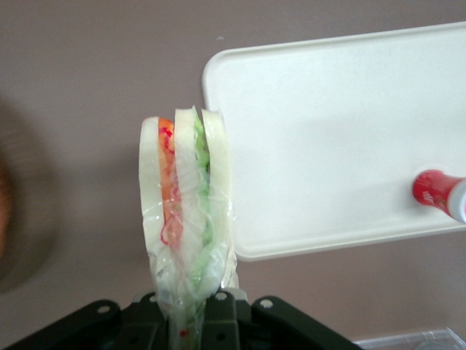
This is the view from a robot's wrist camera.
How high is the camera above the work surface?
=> The camera is at 14.2 inches.
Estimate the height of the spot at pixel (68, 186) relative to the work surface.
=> It's 0.0 inches up.
